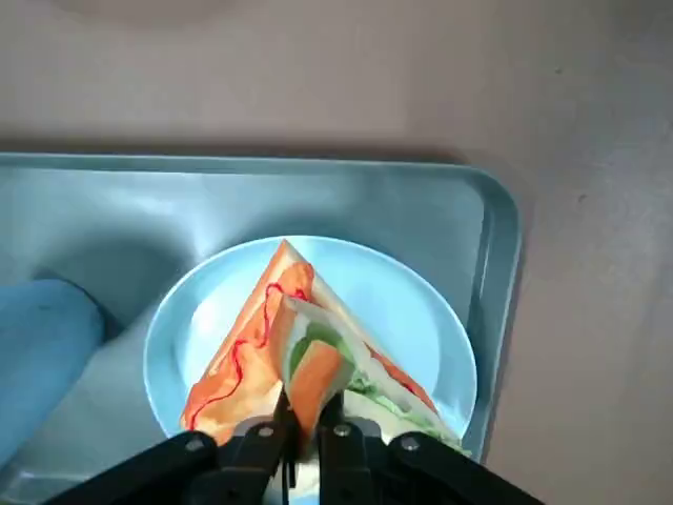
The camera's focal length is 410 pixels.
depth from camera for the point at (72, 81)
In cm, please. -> 19.8 cm.
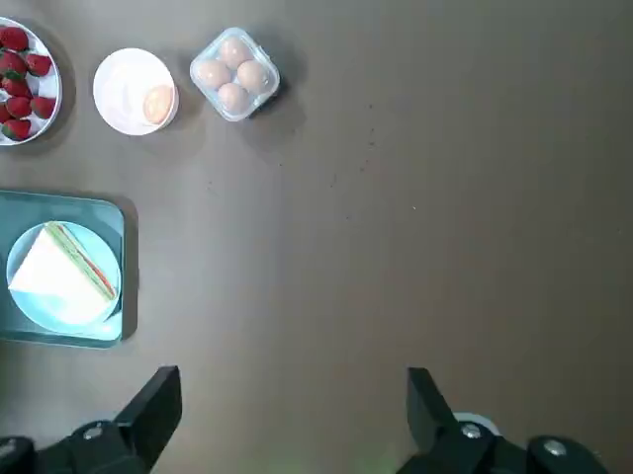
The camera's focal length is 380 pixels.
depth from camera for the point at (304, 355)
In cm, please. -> 64.2 cm.
